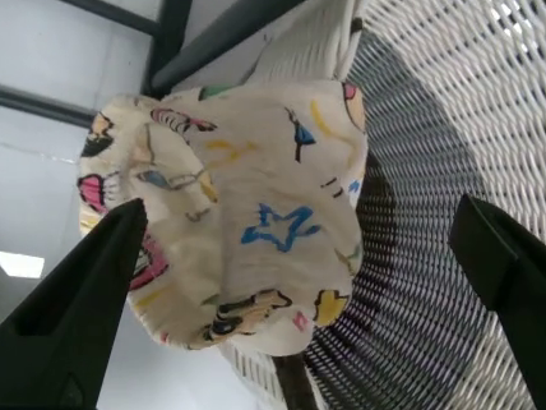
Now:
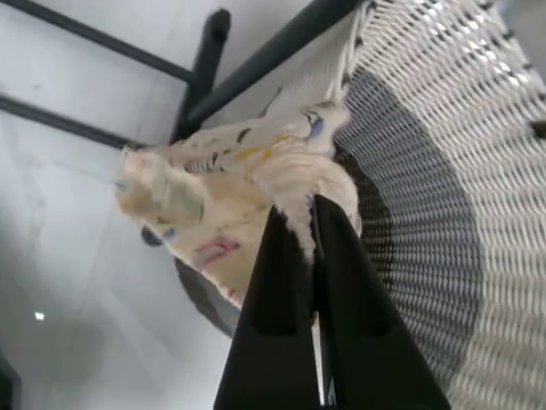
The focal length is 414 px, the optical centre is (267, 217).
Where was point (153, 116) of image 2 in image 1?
[112, 80]
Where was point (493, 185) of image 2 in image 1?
[519, 176]
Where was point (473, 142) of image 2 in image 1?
[501, 125]
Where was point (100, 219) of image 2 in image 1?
[59, 206]
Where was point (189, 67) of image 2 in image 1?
[153, 17]
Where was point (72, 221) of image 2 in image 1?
[26, 212]
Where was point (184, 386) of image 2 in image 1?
[169, 375]
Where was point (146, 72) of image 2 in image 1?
[98, 24]
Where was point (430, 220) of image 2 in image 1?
[439, 205]
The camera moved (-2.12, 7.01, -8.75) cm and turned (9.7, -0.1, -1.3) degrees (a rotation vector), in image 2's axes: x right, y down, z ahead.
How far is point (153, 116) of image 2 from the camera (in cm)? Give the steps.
In image 1: (112, 80)
Lens distortion: small
Without the rotation = (112, 80) rotated by (-9.7, 0.1, 1.3) degrees = (121, 151)
Parallax in y = 151 - 116 = 35 px
Pixels from centre = 151 - 217 = -66 px
Depth = (focal length · move down - pixels from centre · move ahead) / parallax = (414 · 7.01 - (-66) · (-8.75)) / 35 = (2902.14 - 577.5) / 35 = 2324.64 / 35 = 66.4 cm
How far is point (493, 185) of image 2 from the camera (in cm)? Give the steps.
In image 1: (519, 176)
Lens distortion: small
Without the rotation = (519, 176) rotated by (-9.7, 0.1, 1.3) degrees = (520, 252)
Parallax in y = 252 - 185 = 67 px
Pixels from centre = 252 - 217 = 35 px
Depth = (focal length · move down - pixels from centre · move ahead) / parallax = (414 · 7.01 - 35 · (-8.75)) / 67 = (2902.14 - (-306.25)) / 67 = 3208.39 / 67 = 47.9 cm
